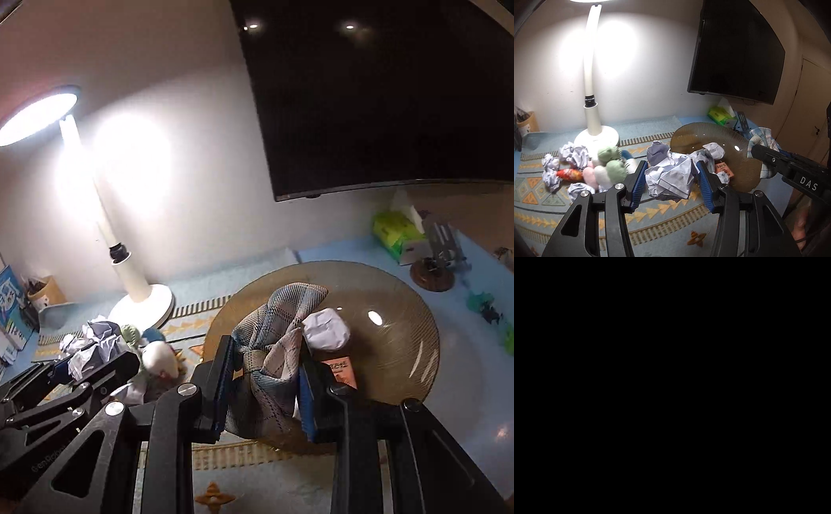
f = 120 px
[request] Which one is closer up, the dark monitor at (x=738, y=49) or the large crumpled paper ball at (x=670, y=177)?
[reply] The large crumpled paper ball
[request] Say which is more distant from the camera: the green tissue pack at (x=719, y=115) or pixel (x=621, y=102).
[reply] The green tissue pack at (x=719, y=115)
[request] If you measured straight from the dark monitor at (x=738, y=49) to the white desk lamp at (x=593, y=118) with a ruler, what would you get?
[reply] Approximately 57.0 cm
